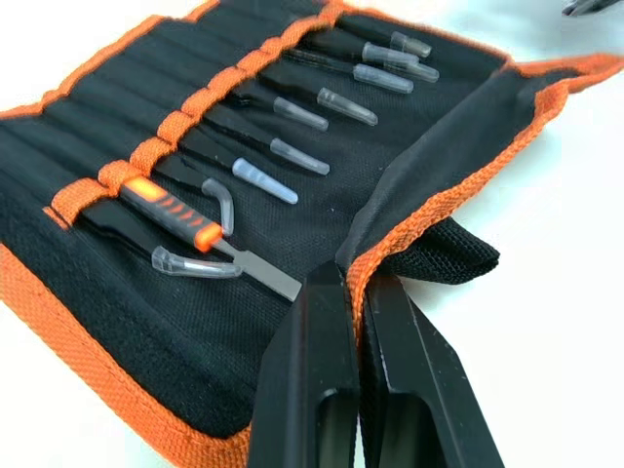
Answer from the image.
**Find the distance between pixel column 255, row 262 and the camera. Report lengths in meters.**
Its depth is about 0.114 meters.

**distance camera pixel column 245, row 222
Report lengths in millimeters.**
Pixel column 245, row 222 sits about 125 millimeters away.

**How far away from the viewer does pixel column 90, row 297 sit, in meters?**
Around 0.104 meters.

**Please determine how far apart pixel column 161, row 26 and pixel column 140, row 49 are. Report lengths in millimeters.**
~20 millimeters

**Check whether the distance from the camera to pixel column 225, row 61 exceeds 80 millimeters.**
yes

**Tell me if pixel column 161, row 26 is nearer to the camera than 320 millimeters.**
yes

